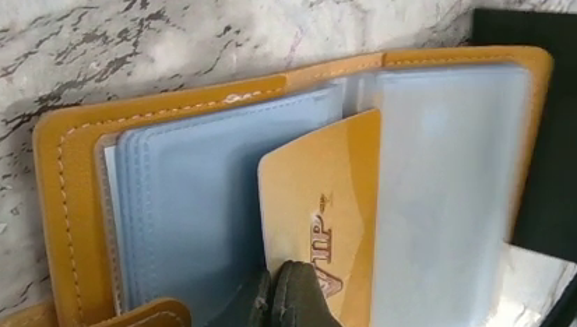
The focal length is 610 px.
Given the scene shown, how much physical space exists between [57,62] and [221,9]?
0.04 m

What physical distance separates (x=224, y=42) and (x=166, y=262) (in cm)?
5.0

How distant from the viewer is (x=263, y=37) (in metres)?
0.14

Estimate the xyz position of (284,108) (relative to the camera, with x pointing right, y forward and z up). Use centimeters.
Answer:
(-0.1, 14.2, 1.3)

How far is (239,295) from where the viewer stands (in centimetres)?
11.8

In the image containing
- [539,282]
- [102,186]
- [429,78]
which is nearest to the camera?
[102,186]

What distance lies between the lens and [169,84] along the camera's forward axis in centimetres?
13.0

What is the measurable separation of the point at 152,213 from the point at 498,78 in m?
0.11

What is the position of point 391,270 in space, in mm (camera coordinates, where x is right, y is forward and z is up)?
(32, 187, -34)

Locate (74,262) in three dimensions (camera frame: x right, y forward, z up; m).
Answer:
(-0.041, 0.117, -0.019)

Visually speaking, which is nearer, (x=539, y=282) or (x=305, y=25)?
(x=305, y=25)

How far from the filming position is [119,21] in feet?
0.39

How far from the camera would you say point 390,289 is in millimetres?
189

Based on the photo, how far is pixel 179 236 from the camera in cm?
12.8

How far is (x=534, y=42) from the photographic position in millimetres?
194

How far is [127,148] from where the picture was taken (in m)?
0.12

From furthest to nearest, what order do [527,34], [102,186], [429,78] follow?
1. [527,34]
2. [429,78]
3. [102,186]

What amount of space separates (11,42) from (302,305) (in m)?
0.07

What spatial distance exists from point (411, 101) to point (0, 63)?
0.353 feet

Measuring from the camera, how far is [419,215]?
186 millimetres

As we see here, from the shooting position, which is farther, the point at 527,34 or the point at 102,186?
the point at 527,34

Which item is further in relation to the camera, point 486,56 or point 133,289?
point 486,56
